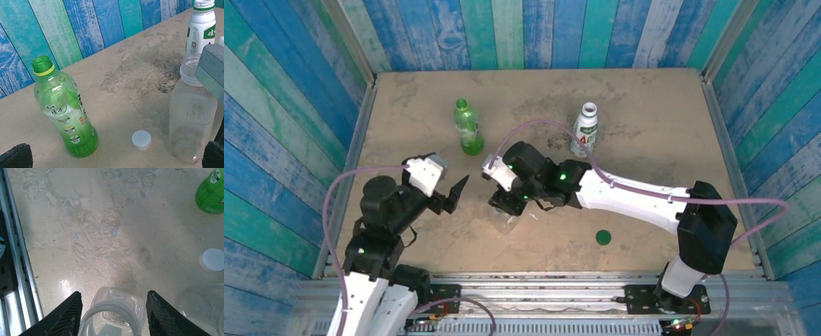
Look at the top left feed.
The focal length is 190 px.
the green bottle near <64, 111> real width - 5.8 centimeters
